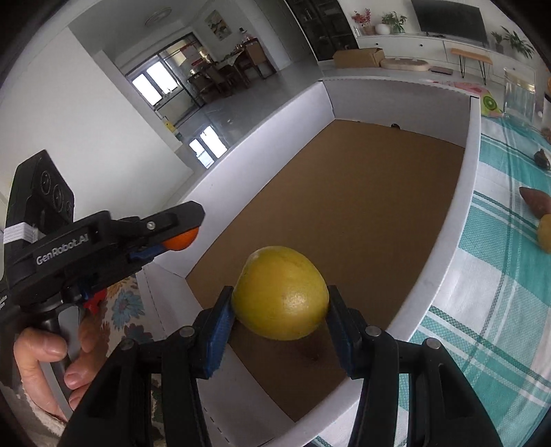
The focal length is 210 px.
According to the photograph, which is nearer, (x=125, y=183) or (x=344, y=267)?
(x=344, y=267)

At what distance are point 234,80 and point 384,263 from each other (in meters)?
4.478

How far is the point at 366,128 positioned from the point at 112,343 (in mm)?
882

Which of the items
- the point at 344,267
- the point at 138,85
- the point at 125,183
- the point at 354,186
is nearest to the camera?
the point at 344,267

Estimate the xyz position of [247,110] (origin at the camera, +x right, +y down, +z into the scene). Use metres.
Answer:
(-0.435, -1.726, 2.503)

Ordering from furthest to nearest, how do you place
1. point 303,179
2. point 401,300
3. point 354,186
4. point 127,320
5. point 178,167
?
point 178,167, point 127,320, point 303,179, point 354,186, point 401,300

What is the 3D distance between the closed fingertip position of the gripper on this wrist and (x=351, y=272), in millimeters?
115

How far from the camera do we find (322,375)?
0.169m

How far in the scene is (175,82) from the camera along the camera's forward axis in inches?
134.91

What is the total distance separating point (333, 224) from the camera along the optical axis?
0.846 feet

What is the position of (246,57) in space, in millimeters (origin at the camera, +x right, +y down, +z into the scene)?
(-605, -3293, 2824)

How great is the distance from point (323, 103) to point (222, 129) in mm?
2542

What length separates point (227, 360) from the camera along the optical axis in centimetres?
19.9

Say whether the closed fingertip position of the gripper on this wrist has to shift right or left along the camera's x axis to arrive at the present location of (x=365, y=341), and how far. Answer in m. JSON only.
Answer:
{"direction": "right", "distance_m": 0.032}

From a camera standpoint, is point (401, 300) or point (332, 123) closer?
point (401, 300)

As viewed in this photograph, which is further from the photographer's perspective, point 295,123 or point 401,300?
point 295,123

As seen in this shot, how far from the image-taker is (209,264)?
0.318 m

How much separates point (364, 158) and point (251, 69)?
4242 mm

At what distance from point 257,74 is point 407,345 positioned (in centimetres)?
453.6

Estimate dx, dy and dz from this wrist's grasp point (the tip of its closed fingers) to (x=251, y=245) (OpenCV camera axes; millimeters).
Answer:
(-39, -23, 170)

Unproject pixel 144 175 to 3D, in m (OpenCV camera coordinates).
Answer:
(-1.174, -0.535, 1.520)

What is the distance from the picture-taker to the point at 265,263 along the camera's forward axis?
0.092 metres

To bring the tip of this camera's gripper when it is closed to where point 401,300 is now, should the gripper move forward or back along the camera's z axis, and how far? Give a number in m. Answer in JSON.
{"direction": "forward", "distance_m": 0.046}

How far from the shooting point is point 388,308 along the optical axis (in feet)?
0.581

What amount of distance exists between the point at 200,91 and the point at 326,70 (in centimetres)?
291.0

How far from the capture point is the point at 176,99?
3.620m

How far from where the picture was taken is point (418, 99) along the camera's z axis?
8.73 inches
